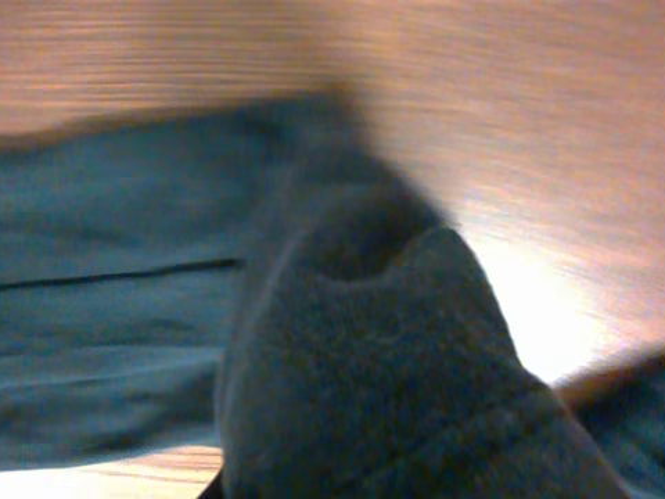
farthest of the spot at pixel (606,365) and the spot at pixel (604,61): the spot at pixel (606,365)
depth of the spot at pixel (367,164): 18.9 cm
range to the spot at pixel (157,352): 22.3 cm
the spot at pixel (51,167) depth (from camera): 19.0 cm
